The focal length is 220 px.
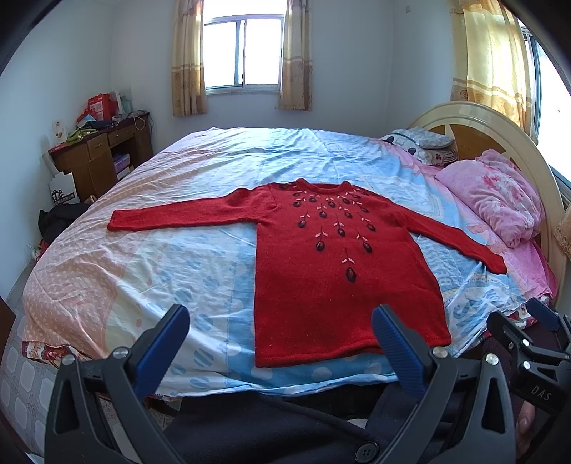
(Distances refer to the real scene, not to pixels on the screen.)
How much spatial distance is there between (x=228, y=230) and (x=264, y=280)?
0.527 ft

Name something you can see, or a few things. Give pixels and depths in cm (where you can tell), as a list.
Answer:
- curtained window (244, 54)
- bed (150, 271): 35.2 cm
- wooden desk (96, 157)

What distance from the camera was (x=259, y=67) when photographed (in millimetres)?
1796

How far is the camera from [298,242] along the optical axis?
0.428 meters

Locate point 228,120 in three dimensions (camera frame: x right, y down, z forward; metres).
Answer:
(-0.546, -1.353, 2.089)

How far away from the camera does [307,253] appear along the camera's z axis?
1.327 ft

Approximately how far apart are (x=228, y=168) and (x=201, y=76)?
1.863 m

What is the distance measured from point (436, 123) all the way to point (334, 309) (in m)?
1.784

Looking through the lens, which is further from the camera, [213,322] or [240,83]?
[240,83]

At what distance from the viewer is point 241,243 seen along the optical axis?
42.7 centimetres

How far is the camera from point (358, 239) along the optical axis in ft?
1.442

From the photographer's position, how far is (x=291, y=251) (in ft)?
1.332

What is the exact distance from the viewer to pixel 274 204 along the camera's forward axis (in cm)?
53.4

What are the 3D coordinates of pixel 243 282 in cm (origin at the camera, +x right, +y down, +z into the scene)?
(-5.8, 6.6, 35.9)

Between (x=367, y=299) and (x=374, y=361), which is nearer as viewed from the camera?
(x=374, y=361)

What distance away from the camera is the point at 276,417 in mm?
194

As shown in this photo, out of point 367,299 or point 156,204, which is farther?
point 156,204

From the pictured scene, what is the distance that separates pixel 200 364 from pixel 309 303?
0.622ft
